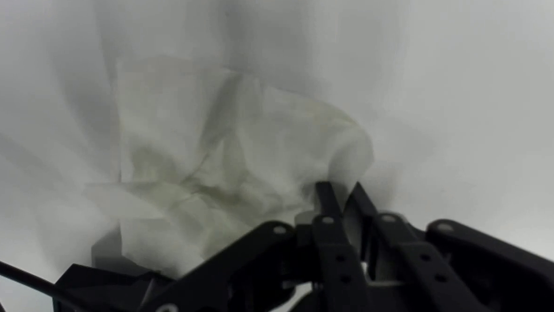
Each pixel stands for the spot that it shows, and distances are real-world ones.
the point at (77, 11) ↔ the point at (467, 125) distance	183mm.
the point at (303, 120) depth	155mm.
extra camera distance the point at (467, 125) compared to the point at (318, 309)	66mm.
